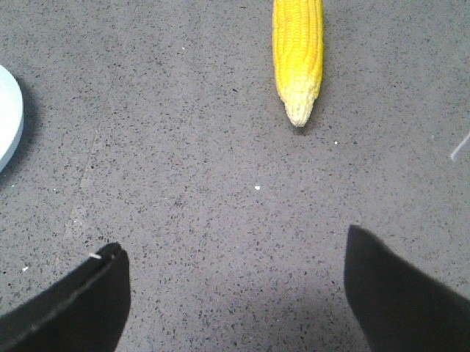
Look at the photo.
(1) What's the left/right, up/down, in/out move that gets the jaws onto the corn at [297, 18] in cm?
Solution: right by 5.7 centimeters, up by 8.2 centimeters, forward by 27.8 centimeters
